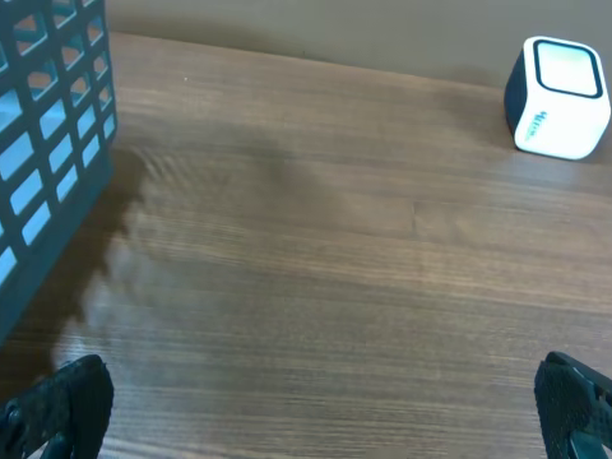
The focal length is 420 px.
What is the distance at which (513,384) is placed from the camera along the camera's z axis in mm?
248

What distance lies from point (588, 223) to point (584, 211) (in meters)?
0.020

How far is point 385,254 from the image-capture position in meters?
0.319

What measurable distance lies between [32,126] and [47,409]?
191 millimetres

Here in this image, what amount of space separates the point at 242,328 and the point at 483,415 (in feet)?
0.499

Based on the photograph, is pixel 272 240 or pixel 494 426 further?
pixel 272 240

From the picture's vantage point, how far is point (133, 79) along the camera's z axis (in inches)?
19.14

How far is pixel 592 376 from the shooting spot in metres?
0.077

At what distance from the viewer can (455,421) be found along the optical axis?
0.751 feet

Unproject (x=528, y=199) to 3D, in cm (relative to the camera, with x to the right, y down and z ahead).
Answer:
(21.5, -2.9, 38.8)

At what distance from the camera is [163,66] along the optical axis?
51.9 centimetres

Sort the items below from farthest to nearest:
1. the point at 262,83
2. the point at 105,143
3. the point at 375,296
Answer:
the point at 262,83 > the point at 105,143 > the point at 375,296

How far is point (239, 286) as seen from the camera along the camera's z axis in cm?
28.6

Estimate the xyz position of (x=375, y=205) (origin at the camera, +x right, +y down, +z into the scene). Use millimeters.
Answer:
(61, -21, 360)

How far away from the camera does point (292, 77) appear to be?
0.533m

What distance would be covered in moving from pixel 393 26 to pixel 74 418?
0.573m

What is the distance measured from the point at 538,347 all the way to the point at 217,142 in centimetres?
32.6

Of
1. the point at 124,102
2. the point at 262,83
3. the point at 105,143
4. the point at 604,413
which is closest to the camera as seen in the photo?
the point at 604,413

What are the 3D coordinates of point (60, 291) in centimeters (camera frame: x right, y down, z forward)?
(-15.6, 4.0, 27.1)

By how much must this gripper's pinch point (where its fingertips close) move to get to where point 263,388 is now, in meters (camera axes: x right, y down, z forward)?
(-0.028, 0.056, 0.140)

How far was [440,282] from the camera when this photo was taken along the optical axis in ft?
0.995

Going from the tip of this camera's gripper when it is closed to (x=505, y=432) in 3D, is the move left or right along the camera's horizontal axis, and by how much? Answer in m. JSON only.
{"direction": "right", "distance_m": 0.109}

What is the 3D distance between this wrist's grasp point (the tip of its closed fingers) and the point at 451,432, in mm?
170

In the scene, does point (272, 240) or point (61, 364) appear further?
point (272, 240)

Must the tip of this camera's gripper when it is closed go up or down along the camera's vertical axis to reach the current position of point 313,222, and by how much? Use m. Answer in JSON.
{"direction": "up", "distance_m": 0.040}

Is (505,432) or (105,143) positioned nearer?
(505,432)

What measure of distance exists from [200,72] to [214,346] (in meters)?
0.382
